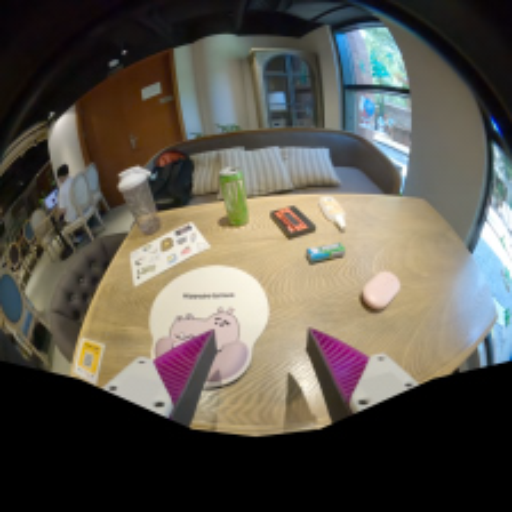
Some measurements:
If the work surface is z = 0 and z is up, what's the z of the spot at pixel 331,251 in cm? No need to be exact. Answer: 2 cm
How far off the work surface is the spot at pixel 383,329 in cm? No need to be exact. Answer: 0 cm
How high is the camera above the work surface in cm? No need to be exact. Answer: 30 cm
